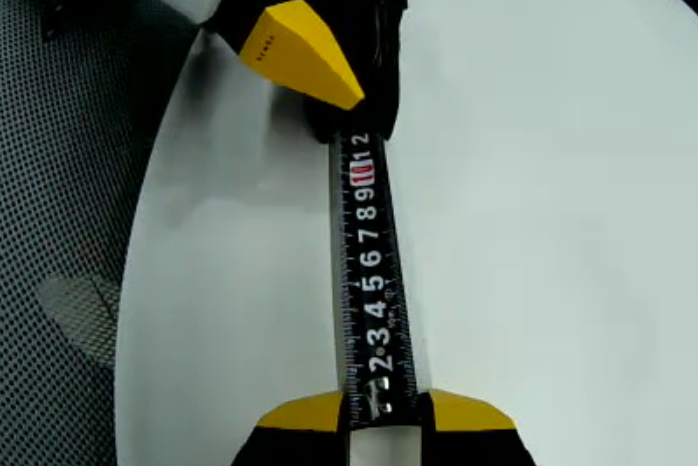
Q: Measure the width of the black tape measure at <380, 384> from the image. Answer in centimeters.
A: about 2 centimeters
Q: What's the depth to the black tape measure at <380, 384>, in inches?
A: about 4 inches
